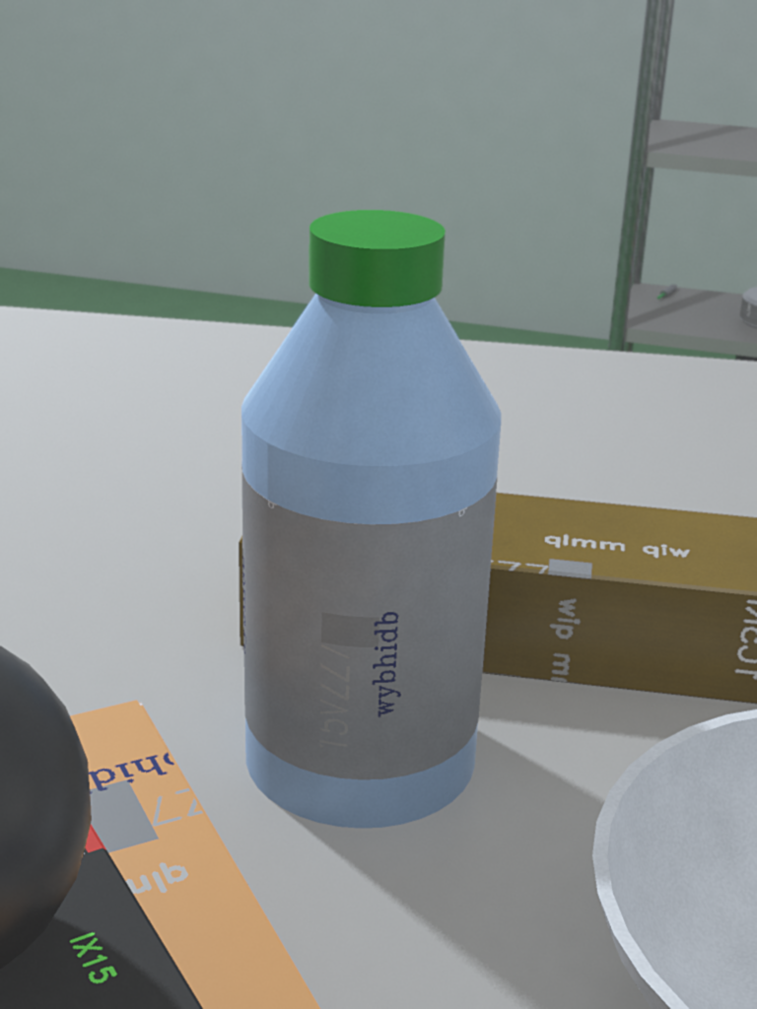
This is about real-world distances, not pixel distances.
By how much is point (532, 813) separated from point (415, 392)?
0.118 metres

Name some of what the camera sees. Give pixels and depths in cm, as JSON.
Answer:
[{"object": "bottle", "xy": [367, 536], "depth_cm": 32.0}]

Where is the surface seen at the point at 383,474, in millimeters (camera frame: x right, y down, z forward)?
(1, -7, 313)

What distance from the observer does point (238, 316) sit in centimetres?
312.3

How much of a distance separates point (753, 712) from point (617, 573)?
69 mm

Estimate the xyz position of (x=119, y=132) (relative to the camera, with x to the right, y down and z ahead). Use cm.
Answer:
(-56.3, -80.9, 314.7)

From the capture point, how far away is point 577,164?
2.926 metres

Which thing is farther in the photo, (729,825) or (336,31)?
(336,31)

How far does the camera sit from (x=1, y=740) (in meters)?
0.203

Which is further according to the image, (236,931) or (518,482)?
(518,482)

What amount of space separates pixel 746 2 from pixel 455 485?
2656mm

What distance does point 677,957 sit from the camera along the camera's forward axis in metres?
0.308

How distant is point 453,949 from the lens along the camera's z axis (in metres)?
0.322

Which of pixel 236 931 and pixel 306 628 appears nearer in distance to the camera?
pixel 236 931

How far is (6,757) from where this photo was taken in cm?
20.2

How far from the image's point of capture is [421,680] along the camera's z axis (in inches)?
13.44

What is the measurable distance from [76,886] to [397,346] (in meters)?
0.133

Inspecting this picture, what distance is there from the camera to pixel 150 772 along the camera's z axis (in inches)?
12.83
